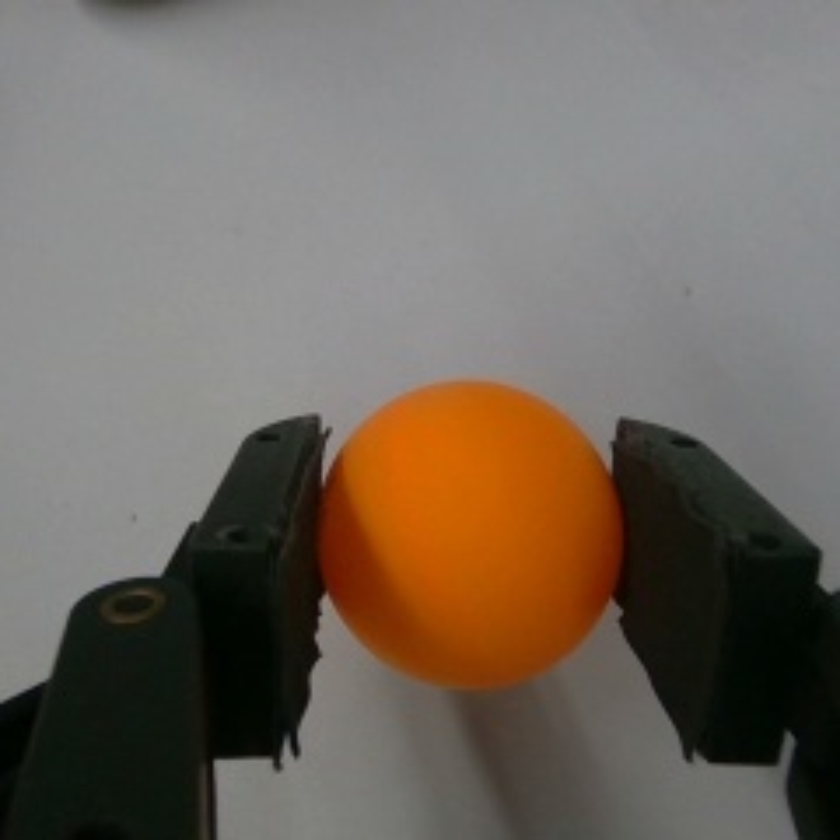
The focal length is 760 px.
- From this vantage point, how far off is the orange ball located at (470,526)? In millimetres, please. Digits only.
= 77
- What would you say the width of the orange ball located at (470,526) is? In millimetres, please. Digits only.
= 34
